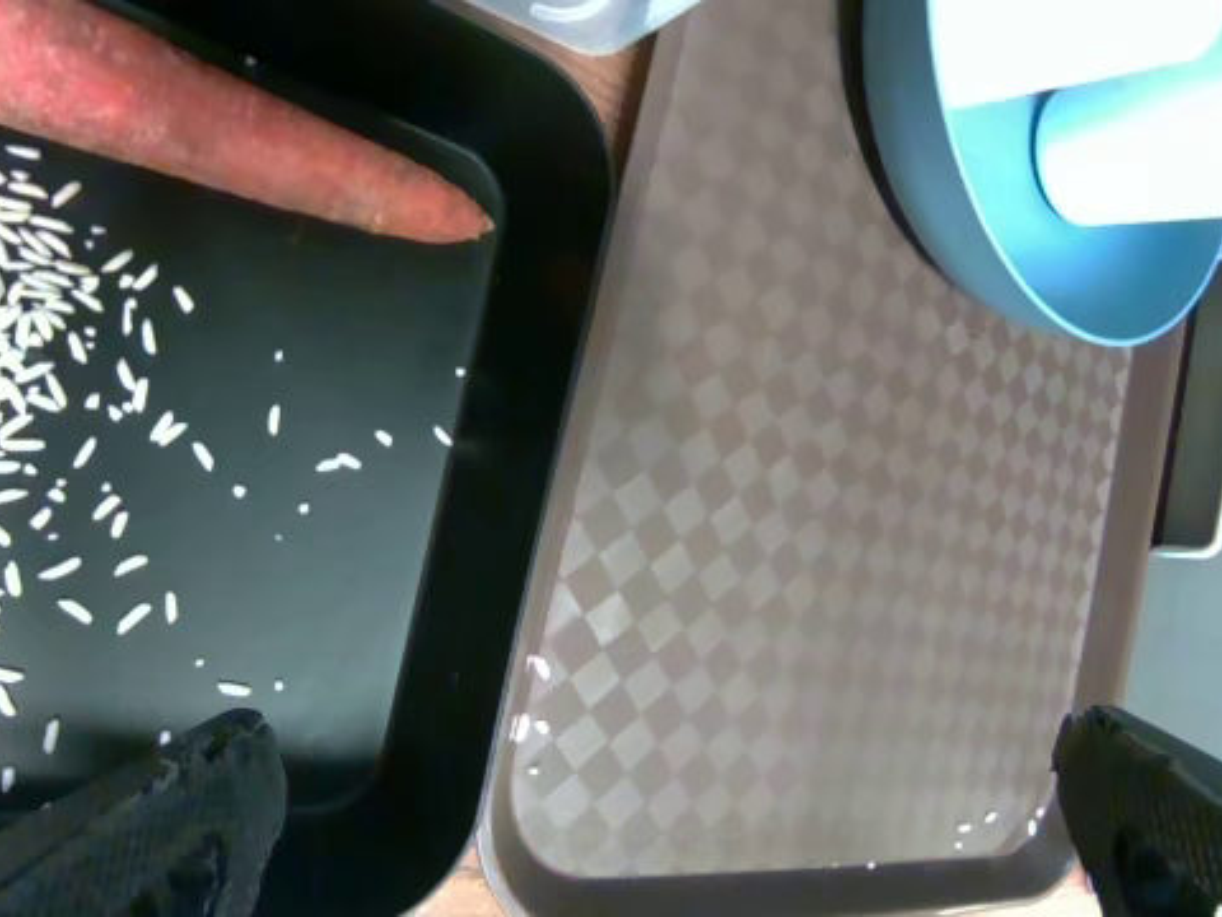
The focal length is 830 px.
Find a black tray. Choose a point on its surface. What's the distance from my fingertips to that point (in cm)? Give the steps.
Where the fingertips would meet: pixel (657, 753), depth ≈ 9.5 cm
Black tray: pixel (357, 610), depth ≈ 19.4 cm
Forward = object depth - fingertip depth = 19.4 - 9.5 = 9.9 cm
Right of the fingertips ≈ -7.2 cm
Down from the fingertips ≈ 0.1 cm
Distance = √(forward² + right² + down²) = √(9.9² + (-7.2)² + 0.1²) = 12.2 cm
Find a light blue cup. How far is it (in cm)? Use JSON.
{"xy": [1103, 284], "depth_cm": 32.7}
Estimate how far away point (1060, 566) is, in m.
0.361
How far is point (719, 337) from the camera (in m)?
0.250
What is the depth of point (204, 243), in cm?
17.3
